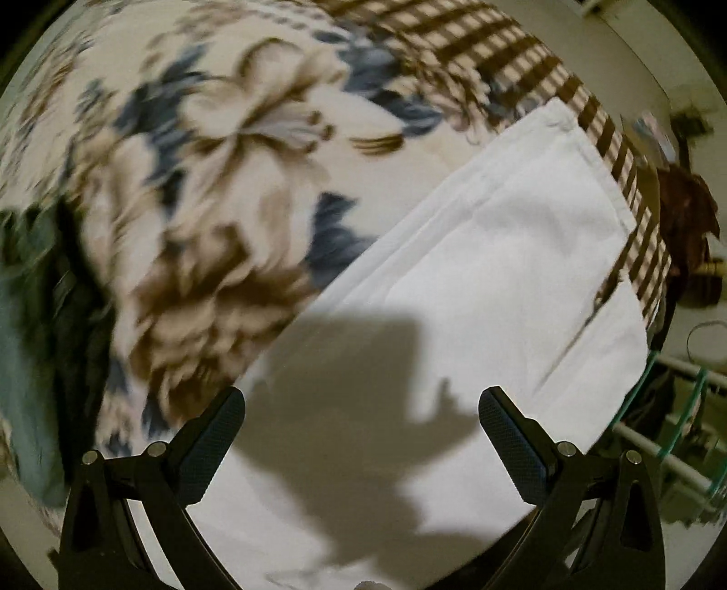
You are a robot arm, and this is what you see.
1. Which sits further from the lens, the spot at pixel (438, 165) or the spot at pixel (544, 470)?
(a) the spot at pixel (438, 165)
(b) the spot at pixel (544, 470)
a
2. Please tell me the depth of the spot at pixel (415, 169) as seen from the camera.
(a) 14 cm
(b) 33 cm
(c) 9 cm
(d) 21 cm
a
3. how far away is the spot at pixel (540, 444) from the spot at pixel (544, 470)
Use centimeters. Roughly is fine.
1 cm
